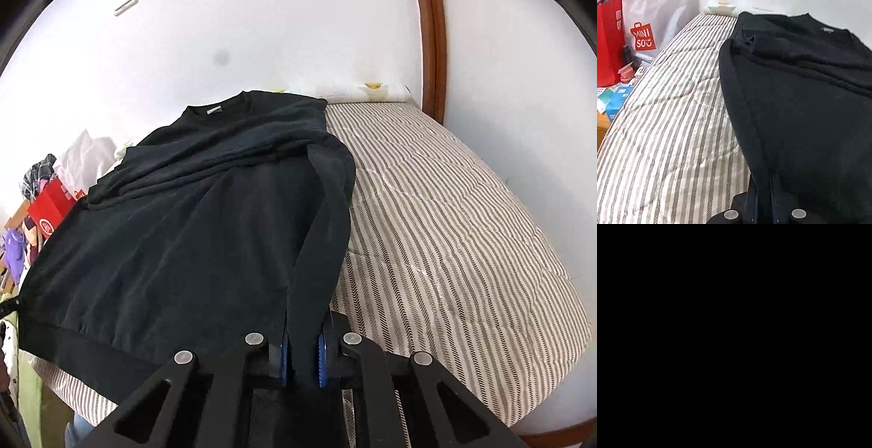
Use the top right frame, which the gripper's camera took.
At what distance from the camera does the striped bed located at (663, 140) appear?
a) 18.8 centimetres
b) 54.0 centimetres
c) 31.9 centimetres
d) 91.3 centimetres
a)
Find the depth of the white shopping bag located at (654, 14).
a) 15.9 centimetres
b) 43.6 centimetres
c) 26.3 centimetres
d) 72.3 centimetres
b)
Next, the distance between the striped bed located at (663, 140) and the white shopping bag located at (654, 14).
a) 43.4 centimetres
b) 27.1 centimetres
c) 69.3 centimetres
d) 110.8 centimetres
a)
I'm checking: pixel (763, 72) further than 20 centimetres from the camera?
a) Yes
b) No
a)
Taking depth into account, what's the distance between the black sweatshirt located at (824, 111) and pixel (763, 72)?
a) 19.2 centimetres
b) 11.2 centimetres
b)
